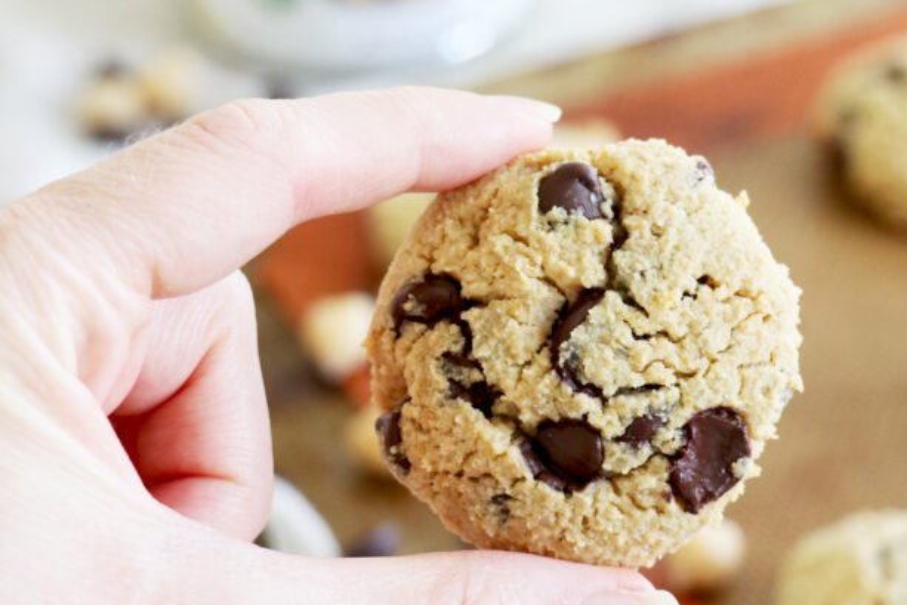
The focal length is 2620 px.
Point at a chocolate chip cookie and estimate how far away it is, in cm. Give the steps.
Location: (585, 354)
Edge pixels: (403, 481), (755, 230)
Size in the image = √((755 - 403)² + (481 - 230)²) = 432 px
Physical size ≈ 5.5 cm
Depth = focal length × physical size / size in the image = 2620 × 5.5 / 432 = 33.4 cm
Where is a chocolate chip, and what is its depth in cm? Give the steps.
Location: (707, 456)
Edge pixels: (684, 508), (731, 410)
Size in the image = √((731 - 684)² + (508 - 410)²) = 109 px
Physical size ≈ 1.4 cm
Depth = focal length × physical size / size in the image = 2620 × 1.4 / 109 = 33.7 cm
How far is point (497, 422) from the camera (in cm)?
33.5
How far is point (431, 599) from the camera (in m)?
0.318
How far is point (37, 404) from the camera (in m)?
0.309
